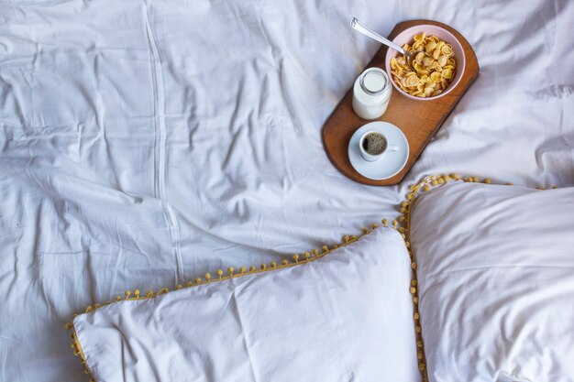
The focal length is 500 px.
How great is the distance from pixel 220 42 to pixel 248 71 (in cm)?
9

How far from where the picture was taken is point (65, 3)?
101 cm

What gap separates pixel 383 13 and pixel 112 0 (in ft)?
1.80

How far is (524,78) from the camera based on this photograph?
92cm

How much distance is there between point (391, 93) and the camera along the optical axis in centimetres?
95

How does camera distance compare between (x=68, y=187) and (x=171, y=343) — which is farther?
(x=68, y=187)

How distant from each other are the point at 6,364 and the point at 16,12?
670 mm

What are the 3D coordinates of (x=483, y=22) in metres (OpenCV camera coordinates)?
(0.38, -0.33, 0.98)

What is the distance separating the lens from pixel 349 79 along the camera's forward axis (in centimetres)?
100

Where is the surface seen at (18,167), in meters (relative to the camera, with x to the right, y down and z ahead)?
(-0.50, -0.04, 0.93)

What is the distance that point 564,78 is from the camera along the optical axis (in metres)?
0.92

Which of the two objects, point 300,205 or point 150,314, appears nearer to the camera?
point 150,314

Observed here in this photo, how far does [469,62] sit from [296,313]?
59 centimetres

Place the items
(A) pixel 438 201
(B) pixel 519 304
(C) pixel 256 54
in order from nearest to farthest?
(B) pixel 519 304, (A) pixel 438 201, (C) pixel 256 54

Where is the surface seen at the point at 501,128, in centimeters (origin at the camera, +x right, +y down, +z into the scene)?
(39, -11, 91)

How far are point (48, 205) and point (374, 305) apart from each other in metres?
0.60

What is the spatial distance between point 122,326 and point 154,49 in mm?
562

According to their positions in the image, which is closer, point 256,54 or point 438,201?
point 438,201

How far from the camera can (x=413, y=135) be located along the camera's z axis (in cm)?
95

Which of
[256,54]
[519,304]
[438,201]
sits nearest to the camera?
[519,304]

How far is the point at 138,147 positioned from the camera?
3.16 ft

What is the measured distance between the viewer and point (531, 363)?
2.16 feet

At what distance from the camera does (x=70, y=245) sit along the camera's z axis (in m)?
0.89
